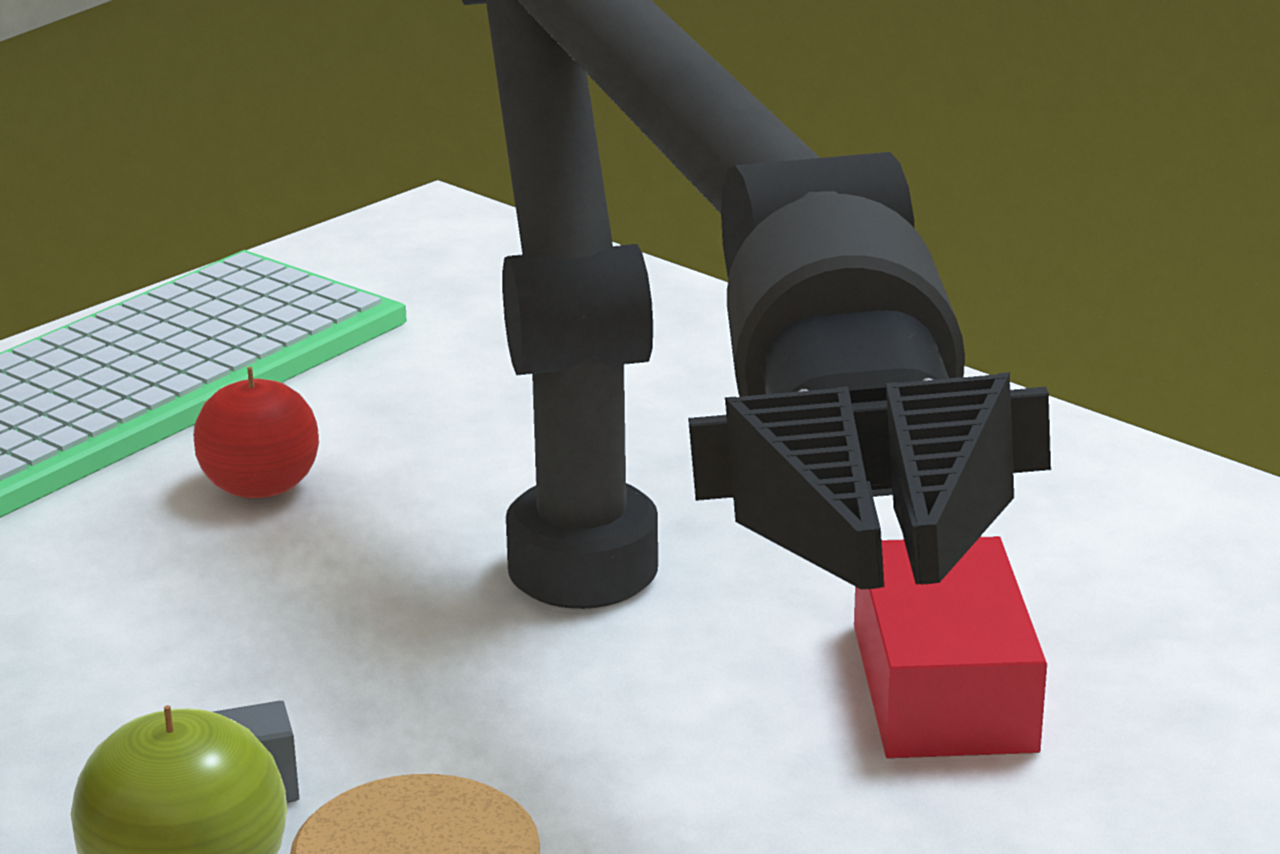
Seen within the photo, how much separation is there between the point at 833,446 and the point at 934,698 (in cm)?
34.2

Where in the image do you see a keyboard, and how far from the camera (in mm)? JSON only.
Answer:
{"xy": [166, 364], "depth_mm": 1259}

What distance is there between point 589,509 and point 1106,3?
3590 millimetres

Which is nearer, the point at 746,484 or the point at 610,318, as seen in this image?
the point at 746,484

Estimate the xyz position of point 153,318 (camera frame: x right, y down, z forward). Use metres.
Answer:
(-0.267, -0.059, 1.311)

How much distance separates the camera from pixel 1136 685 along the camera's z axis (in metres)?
1.006

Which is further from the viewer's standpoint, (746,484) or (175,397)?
(175,397)

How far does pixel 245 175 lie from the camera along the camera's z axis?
3.689 meters

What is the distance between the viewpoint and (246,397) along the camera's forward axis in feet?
3.731

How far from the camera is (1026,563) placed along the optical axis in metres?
1.098

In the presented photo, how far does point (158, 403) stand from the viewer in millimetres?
1219

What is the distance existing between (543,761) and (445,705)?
0.059m

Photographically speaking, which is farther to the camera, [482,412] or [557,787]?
[482,412]

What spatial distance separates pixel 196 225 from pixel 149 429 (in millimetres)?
2356

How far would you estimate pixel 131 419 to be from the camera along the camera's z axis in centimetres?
120.7

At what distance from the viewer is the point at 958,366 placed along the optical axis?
717 millimetres

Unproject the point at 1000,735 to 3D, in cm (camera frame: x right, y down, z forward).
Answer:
(14.4, 12.3, 95.7)

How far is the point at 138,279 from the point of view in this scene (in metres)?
3.332
